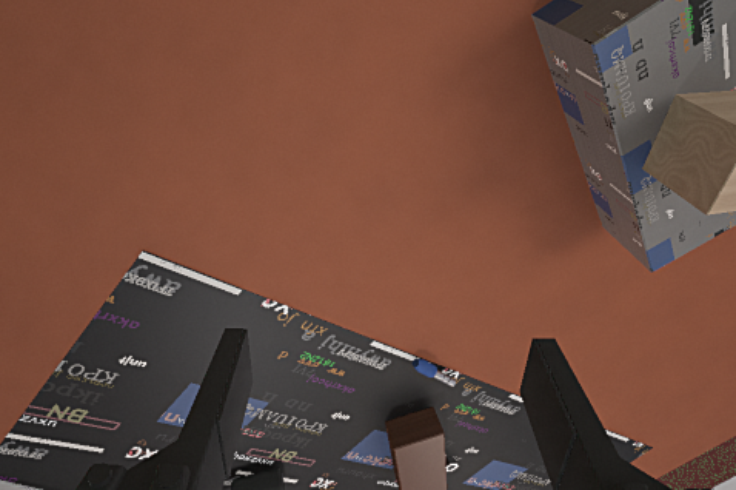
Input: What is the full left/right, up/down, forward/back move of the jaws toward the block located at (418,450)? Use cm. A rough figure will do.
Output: right: 4, down: 26 and forward: 15
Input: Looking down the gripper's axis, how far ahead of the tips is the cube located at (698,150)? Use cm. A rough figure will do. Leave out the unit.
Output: 10
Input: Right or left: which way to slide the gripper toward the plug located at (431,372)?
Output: right
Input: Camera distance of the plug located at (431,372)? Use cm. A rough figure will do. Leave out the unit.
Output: 37
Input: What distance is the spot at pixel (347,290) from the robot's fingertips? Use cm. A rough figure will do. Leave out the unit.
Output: 17
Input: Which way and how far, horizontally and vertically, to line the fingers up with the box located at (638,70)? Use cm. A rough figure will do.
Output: right: 11 and up: 6
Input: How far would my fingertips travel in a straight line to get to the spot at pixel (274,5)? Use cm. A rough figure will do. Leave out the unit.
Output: 15
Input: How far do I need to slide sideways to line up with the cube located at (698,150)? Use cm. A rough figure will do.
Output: right: 14
